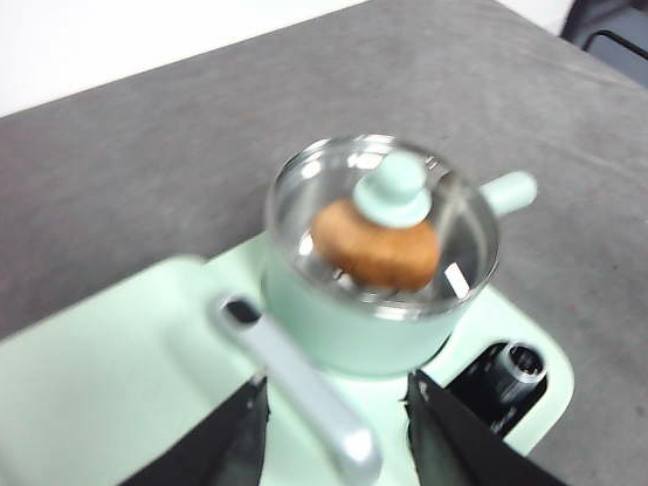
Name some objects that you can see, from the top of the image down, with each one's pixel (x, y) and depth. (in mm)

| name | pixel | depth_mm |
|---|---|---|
| mint green knob | [394, 194] | 323 |
| brown bread roll | [376, 255] | 350 |
| light green pot | [346, 328] | 328 |

